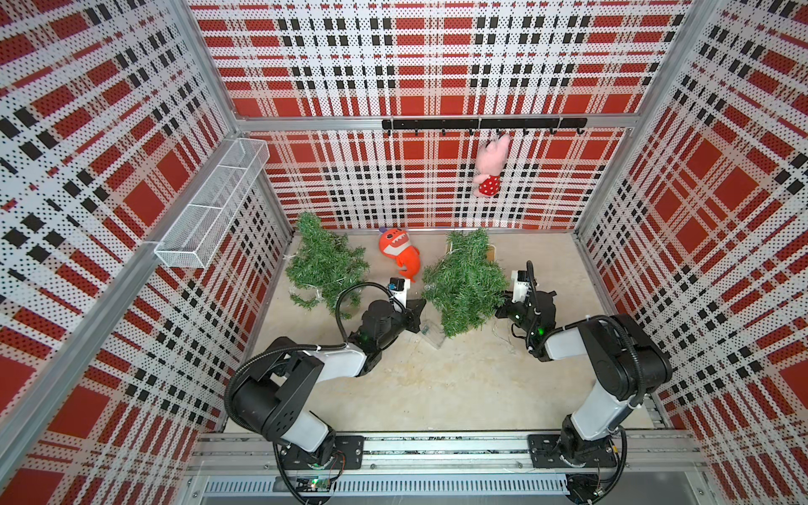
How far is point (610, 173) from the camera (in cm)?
103.8
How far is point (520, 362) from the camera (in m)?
0.896
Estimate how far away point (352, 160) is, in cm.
103.9
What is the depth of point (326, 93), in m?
0.863
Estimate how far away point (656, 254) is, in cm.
88.2
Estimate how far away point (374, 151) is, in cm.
101.7
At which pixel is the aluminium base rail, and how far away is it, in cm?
(658, 471), 75.8 cm
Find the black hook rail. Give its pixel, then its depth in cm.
(551, 123), 90.0 cm
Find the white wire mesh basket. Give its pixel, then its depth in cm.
(242, 161), 90.0 cm
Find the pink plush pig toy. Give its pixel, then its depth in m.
(490, 165), 0.953 m
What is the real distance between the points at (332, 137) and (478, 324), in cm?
71.8
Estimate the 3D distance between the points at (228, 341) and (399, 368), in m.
0.502
